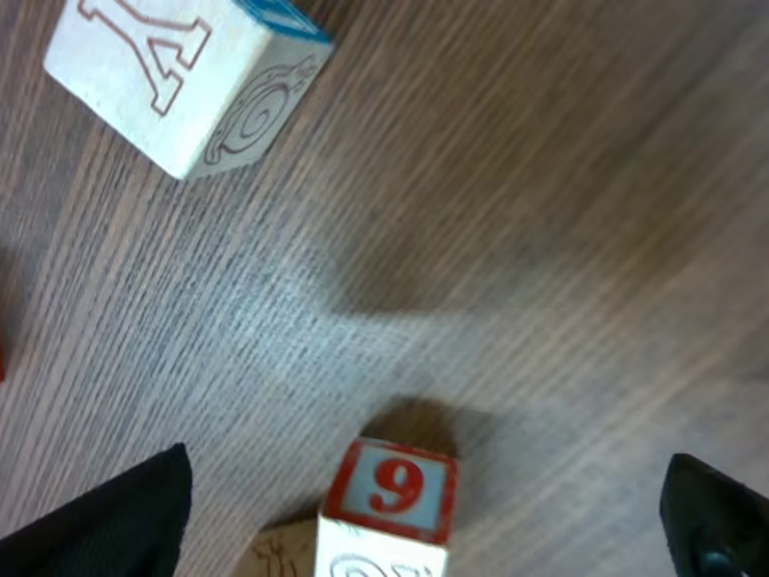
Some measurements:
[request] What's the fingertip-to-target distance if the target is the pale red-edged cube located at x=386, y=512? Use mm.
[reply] 28 millimeters
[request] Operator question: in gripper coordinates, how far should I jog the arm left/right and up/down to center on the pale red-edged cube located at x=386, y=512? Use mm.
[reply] 9 millimeters left, 23 millimeters down
